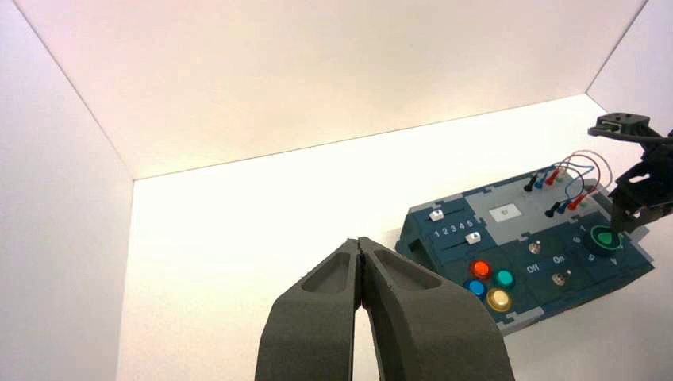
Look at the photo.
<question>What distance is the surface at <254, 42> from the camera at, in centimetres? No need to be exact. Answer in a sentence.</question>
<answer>Along the camera's viewing axis, the surface at <254, 42> is 56cm out.</answer>
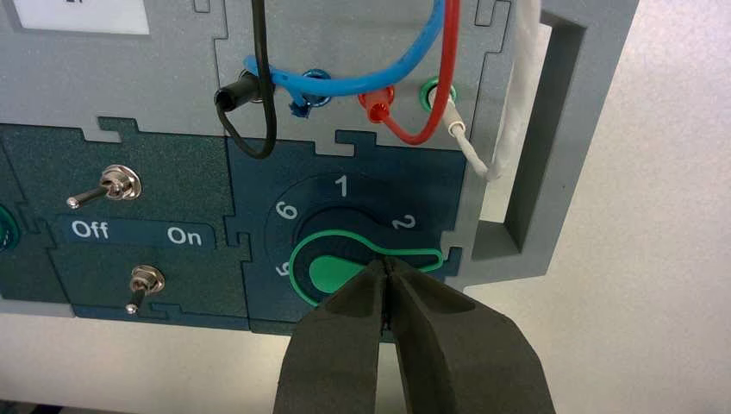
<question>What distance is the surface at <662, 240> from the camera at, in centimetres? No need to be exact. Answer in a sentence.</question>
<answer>Along the camera's viewing axis, the surface at <662, 240> is 26cm out.</answer>
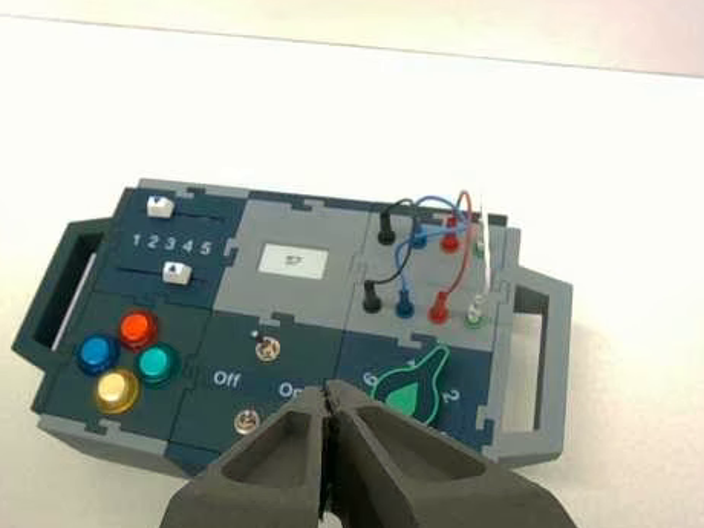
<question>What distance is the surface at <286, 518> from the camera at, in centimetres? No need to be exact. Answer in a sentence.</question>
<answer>Along the camera's viewing axis, the surface at <286, 518> is 8cm out.</answer>
